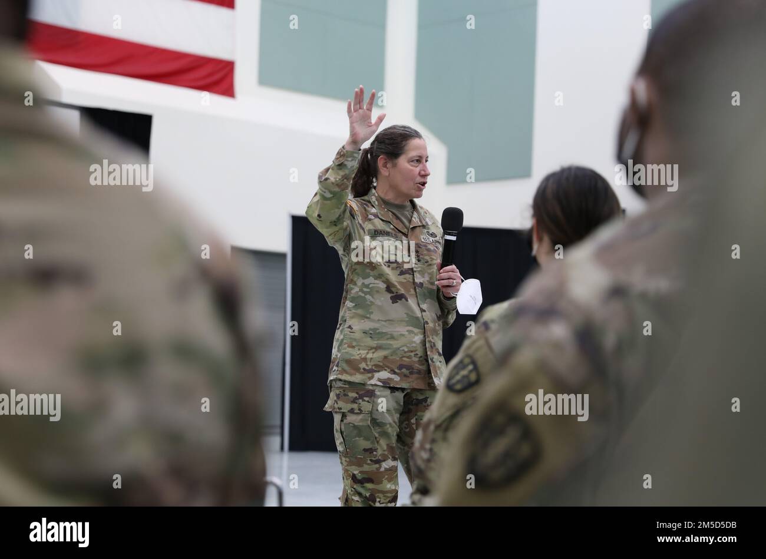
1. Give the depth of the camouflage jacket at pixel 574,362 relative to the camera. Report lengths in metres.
Looks like 1.676 m.
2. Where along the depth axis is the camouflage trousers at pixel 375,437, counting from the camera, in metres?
It's about 3.404 m away.
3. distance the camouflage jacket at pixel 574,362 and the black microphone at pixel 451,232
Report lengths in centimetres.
Looks like 215.0 cm.
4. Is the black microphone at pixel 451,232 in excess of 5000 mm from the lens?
no
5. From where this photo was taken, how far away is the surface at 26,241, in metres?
About 1.410 m from the camera.
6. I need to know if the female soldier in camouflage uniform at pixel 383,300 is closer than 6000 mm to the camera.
yes
